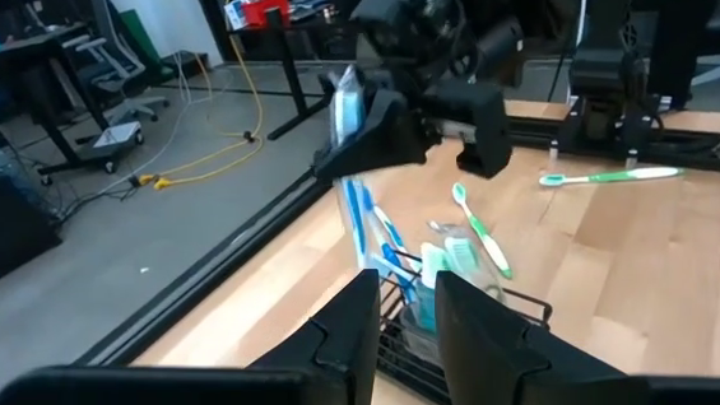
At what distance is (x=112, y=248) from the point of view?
7.731 ft

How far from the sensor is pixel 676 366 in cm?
35.0

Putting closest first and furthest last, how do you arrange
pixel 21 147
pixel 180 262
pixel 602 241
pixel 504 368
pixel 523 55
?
pixel 504 368
pixel 523 55
pixel 602 241
pixel 180 262
pixel 21 147

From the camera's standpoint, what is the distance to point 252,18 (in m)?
2.626

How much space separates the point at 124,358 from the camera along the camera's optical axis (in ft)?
1.569

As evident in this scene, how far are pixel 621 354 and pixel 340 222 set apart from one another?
1.287 feet

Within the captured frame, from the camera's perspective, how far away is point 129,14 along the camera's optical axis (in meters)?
4.595

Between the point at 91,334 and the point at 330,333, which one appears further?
the point at 91,334

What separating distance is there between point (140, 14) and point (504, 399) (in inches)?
221.76

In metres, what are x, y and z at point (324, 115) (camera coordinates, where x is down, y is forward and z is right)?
(-0.691, 3.299, -0.284)

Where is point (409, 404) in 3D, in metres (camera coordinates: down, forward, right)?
(0.187, 0.374, 0.046)

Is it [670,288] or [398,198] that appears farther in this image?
[398,198]

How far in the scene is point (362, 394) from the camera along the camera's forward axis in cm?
6.9

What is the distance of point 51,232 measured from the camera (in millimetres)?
2529

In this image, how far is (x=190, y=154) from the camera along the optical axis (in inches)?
126.94

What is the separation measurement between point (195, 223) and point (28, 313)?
887 millimetres

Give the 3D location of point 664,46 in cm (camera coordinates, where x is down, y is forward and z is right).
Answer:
(-33.6, 87.6, 65.4)

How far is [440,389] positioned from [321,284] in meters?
0.215

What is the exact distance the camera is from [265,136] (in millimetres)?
3199

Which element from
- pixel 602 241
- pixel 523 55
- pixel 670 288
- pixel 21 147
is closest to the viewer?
pixel 523 55

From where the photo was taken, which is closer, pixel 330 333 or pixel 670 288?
pixel 330 333

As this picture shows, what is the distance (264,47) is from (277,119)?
179.9 cm

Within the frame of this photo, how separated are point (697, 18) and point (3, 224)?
310.7cm
